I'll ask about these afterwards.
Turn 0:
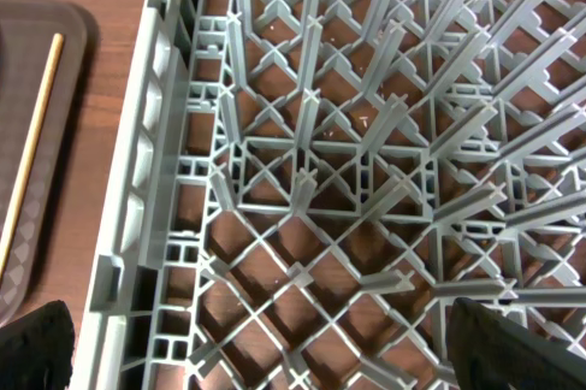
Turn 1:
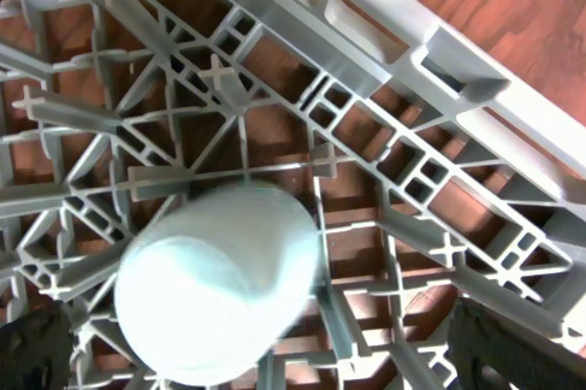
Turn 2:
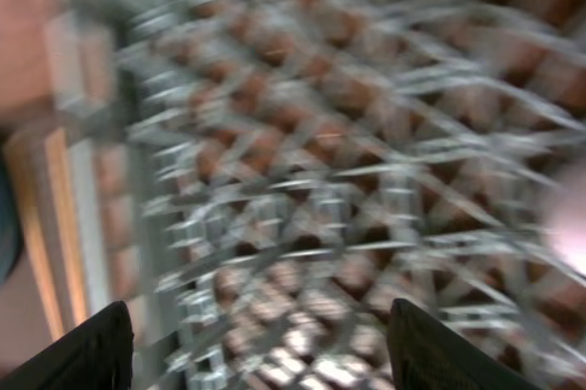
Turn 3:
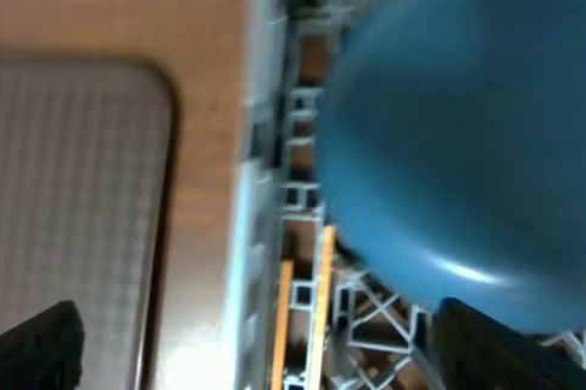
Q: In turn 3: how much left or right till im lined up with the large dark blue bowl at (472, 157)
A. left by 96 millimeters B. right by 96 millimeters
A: B
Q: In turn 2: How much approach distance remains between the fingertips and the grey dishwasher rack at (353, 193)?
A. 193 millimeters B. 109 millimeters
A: A
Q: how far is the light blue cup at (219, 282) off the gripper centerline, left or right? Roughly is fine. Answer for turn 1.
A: Left by 10 millimeters
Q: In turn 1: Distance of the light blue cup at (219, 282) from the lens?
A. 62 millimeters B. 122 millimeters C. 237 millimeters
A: B
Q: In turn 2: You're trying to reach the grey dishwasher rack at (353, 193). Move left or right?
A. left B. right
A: B
